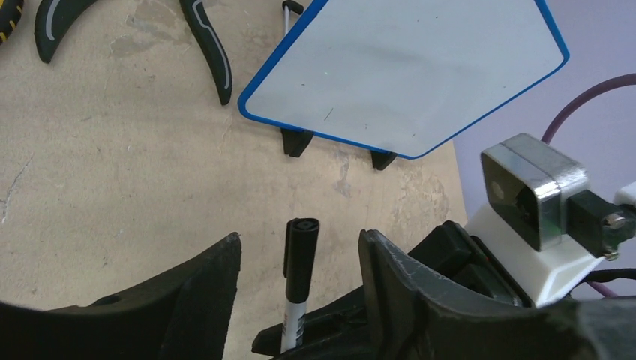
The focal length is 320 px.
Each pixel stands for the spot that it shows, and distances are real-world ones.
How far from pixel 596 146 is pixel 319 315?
590mm

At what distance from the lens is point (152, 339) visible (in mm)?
69

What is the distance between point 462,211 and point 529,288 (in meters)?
0.507

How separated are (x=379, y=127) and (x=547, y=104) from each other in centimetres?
40.4

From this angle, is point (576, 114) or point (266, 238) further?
point (576, 114)

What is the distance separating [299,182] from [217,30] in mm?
161

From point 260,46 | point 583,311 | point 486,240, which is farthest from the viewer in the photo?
point 260,46

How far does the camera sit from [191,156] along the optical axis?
0.836ft

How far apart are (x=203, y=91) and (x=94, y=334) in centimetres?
25.0

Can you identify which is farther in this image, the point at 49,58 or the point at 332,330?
the point at 49,58

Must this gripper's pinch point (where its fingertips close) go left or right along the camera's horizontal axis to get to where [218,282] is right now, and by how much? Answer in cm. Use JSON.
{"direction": "left", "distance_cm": 3.0}

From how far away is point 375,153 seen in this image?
0.425 metres

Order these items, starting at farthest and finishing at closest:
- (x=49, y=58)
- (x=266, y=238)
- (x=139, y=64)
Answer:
(x=266, y=238) > (x=139, y=64) > (x=49, y=58)

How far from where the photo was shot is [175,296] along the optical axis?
0.080m

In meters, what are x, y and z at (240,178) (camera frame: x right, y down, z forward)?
(-0.073, -0.004, 0.284)

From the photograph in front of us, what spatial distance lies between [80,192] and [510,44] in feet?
1.177

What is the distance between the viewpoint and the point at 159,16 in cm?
25.2

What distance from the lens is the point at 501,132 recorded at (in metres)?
0.620

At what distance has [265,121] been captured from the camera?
284mm

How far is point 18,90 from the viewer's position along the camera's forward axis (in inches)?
7.34

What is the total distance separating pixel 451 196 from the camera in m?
0.592

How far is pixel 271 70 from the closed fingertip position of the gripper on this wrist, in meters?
0.140

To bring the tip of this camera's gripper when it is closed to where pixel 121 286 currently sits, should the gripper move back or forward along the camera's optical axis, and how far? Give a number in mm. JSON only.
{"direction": "forward", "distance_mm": 60}

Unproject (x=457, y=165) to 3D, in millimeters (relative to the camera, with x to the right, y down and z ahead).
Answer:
(287, -37, 683)

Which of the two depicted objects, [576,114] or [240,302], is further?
[576,114]

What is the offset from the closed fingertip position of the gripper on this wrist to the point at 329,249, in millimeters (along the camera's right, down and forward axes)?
(15, 48, 201)

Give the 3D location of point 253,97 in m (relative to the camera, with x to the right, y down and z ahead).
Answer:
(-0.055, -0.067, 0.255)
